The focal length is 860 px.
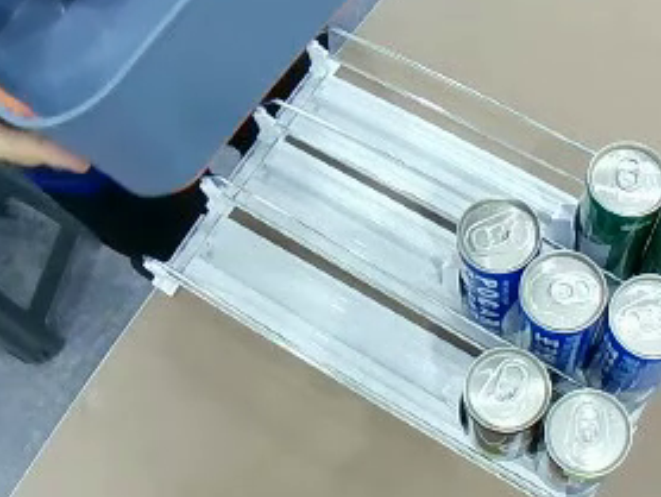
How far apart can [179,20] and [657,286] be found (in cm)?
30.3

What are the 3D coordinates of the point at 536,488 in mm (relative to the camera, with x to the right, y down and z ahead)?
(144, 168, 573)

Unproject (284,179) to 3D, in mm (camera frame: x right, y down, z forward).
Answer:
(-38, -57, 700)

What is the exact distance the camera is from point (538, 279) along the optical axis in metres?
0.488

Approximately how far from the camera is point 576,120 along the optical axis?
67.9 cm

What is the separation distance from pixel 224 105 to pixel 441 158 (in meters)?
0.298

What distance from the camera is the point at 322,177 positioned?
694 mm

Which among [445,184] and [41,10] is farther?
[445,184]

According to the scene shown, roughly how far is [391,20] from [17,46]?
1.211ft

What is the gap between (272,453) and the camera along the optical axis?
2.049 ft

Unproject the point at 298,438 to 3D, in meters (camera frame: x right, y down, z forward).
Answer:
(-0.025, 0.141, 0.626)

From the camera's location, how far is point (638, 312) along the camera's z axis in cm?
46.9

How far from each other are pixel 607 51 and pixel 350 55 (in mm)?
223

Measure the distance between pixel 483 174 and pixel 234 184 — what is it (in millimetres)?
202

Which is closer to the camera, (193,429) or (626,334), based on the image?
(626,334)

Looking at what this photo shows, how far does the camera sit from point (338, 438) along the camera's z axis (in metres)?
0.620

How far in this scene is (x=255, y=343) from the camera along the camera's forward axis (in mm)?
659

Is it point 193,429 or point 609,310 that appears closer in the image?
point 609,310

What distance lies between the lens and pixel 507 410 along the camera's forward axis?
1.581 feet

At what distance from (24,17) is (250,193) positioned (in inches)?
10.44

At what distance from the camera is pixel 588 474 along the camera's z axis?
45.9 cm
